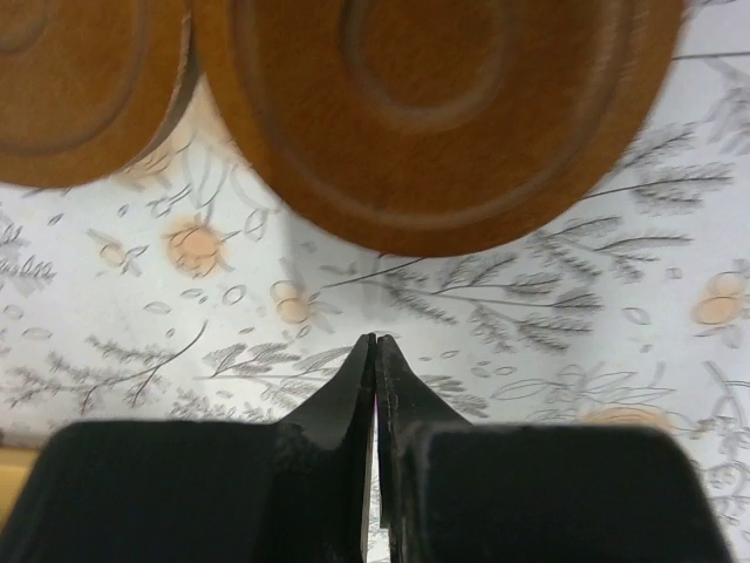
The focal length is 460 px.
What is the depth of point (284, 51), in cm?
10.8
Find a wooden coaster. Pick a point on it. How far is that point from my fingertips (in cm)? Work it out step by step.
Where the fingertips would meet: pixel (377, 344), depth ≈ 14.9 cm
Wooden coaster: pixel (428, 128), depth ≈ 11.5 cm
Ahead = object depth − fingertip depth = 11.5 − 14.9 = -3.4 cm
Right of the fingertips ≈ 1.3 cm
Down from the fingertips ≈ -5.8 cm
Distance = √(ahead² + right² + down²) = √((-3.4)² + 1.3² + (-5.8)²) = 6.8 cm
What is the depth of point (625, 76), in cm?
10.4
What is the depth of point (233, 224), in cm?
14.5
